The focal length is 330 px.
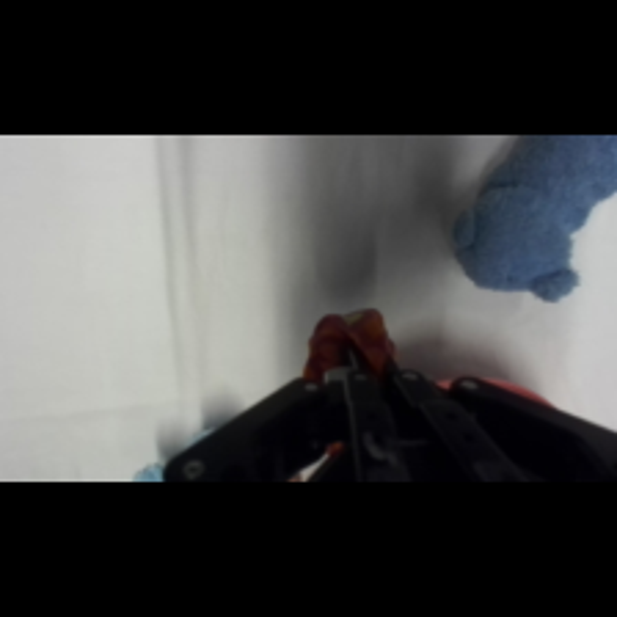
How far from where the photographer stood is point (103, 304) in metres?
0.304

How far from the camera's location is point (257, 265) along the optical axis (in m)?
0.289

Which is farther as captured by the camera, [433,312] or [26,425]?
[26,425]

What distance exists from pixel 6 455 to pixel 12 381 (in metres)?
0.084

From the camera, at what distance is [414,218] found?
0.900 ft

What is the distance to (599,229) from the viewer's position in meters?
0.268

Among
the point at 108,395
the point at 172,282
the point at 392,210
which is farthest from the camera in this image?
the point at 108,395

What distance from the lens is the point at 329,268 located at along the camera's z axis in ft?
0.938

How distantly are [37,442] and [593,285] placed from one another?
536mm

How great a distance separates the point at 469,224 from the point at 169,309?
253mm

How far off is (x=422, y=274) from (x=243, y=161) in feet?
0.577

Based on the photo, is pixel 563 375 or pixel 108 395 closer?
pixel 563 375

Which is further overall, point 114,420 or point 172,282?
point 114,420

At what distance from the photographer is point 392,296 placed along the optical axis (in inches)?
11.32

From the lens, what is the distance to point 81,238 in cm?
29.3

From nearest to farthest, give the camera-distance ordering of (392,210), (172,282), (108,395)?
(392,210) < (172,282) < (108,395)

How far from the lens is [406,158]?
0.266 metres

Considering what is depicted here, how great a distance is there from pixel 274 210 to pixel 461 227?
146 millimetres

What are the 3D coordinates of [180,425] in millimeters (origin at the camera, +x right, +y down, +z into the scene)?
(-125, 110, 323)

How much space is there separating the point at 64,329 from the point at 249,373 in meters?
0.177

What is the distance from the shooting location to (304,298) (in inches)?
11.51

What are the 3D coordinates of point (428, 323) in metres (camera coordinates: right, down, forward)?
(0.103, 0.010, 0.290)

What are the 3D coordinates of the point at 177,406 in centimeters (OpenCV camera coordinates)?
(-12.6, 9.0, 31.9)
